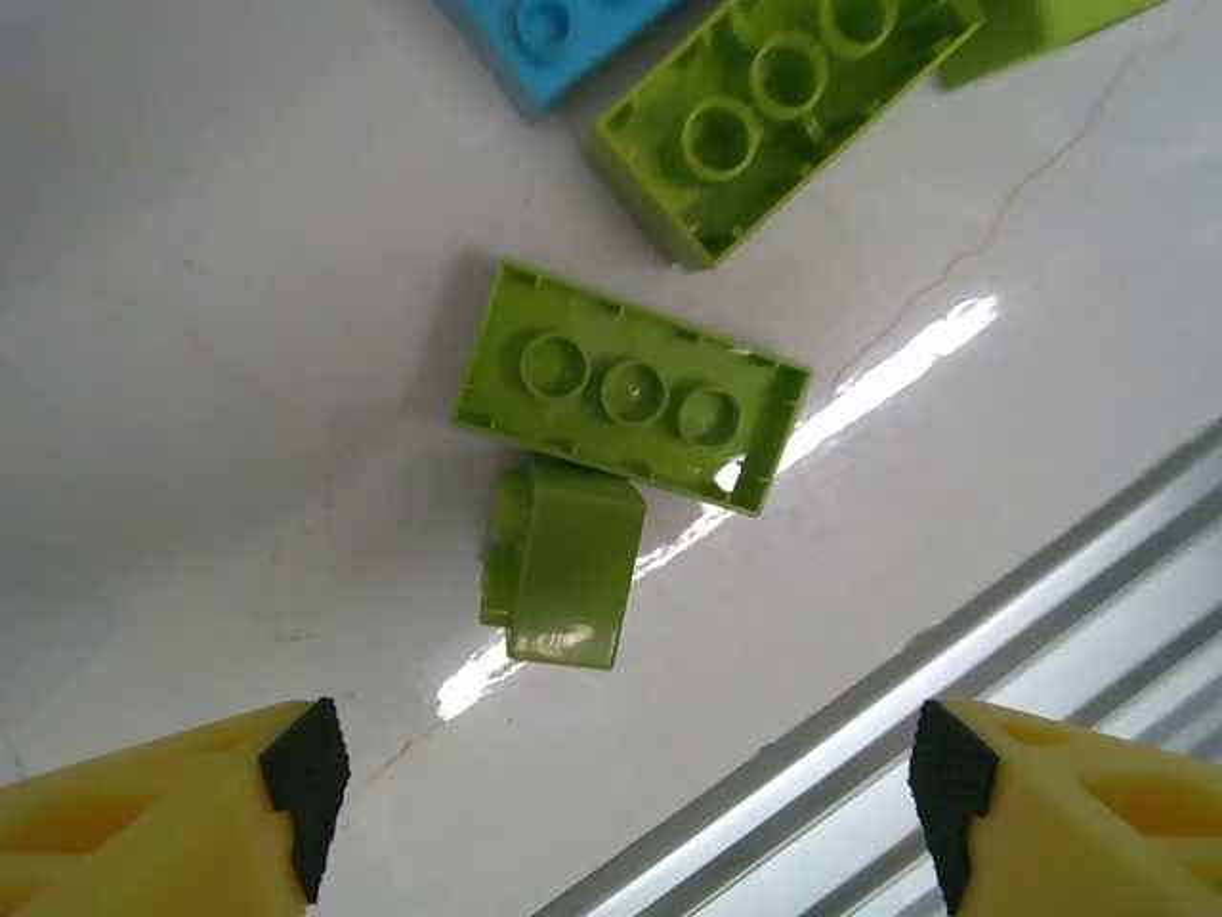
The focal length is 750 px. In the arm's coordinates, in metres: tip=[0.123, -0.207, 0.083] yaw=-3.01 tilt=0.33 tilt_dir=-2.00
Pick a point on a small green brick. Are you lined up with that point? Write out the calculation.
Small green brick: pixel (562, 554)
Where the gripper would land: (584, 624)
Error right in the picture ≈ -0.003 m
Error up in the picture ≈ 0.013 m
Picture right, in the arm's axes = (cos(yaw), sin(yaw)) = (cos(-3.01), sin(-3.01)) = (-0.991, -0.131)
Picture up, in the arm's axes = (-sin(yaw), cos(yaw)) = (0.131, -0.991)
Move = error right × picture right + error up × picture up = -0.003 × (-0.991, -0.131) + 0.013 × (0.131, -0.991) = (0.005, -0.012) m
Target = tip + move = (0.123, -0.207) + (0.005, -0.012) = (0.128, -0.219) m
Distance to move = √(0.005² + (-0.012)²) = 0.013 m
Lined up (within 0.02 m)? 0.013 < 0.02, so yes
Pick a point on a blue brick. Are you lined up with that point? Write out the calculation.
Blue brick: pixel (541, 46)
Where the gripper would land: (584, 624)
Error right in the picture ≈ -0.004 m
Error up in the picture ≈ 0.095 m
Picture right, in the arm's axes = (cos(yaw), sin(yaw)) = (cos(-3.01), sin(-3.01)) = (-0.991, -0.131)
Picture up, in the arm's axes = (-sin(yaw), cos(yaw)) = (0.131, -0.991)
Move = error right × picture right + error up × picture up = -0.004 × (-0.991, -0.131) + 0.095 × (0.131, -0.991) = (0.016, -0.094) m
Target = tip + move = (0.123, -0.207) + (0.016, -0.094) = (0.139, -0.301) m
Distance to move = √(0.016² + (-0.094)²) = 0.095 m
Lined up (within 0.02 m)? 0.095 ≥ 0.02, so no
